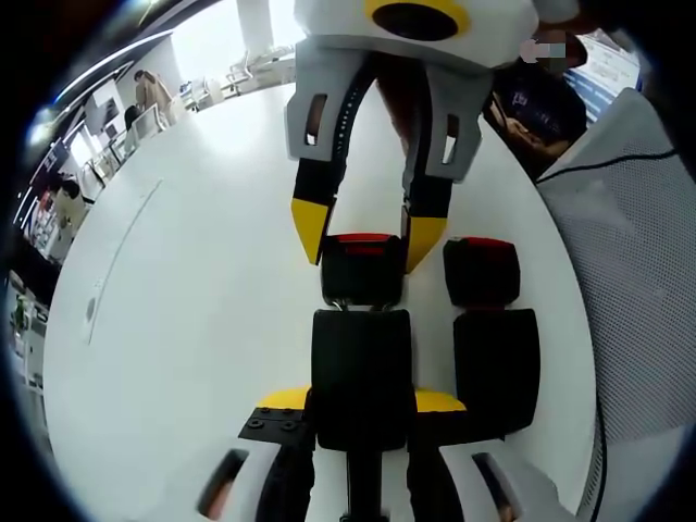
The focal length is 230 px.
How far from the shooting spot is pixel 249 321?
5.51 inches

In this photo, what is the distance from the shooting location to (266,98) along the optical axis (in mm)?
372

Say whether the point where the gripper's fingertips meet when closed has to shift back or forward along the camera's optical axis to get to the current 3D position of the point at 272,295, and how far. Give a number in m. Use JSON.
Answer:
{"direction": "forward", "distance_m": 0.033}

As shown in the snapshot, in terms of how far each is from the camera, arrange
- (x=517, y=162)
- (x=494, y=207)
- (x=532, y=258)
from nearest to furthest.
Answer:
(x=532, y=258)
(x=494, y=207)
(x=517, y=162)

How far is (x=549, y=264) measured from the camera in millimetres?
157

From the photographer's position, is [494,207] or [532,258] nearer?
[532,258]

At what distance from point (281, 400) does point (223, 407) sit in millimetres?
65

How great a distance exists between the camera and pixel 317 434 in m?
0.087

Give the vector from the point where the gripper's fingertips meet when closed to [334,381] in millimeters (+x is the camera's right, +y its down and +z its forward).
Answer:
(-15, -12, -19)

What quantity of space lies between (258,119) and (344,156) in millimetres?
340

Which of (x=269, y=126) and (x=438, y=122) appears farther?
(x=269, y=126)

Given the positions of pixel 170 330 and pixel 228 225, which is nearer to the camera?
pixel 170 330

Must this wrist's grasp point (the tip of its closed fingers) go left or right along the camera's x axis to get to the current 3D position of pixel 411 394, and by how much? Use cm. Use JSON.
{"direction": "right", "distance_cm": 2.0}

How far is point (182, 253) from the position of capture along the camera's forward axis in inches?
6.65

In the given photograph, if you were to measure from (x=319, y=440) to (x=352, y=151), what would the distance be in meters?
0.258

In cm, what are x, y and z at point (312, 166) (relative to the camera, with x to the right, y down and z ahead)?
(-2.3, -5.5, 10.3)

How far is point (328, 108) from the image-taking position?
0.083 m

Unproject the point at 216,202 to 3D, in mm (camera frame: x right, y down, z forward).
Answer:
(-148, -78, 198)

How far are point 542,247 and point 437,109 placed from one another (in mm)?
168

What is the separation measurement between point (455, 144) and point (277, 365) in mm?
160

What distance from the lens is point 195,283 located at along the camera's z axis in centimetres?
15.4

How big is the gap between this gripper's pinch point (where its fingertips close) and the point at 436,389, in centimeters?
4.3

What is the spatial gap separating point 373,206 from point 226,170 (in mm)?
194

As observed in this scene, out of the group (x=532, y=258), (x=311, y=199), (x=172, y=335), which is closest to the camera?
(x=311, y=199)

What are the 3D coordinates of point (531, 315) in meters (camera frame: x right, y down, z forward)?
(0.100, 0.022, 0.105)

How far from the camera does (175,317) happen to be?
0.140 metres

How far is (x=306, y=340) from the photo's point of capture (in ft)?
0.440
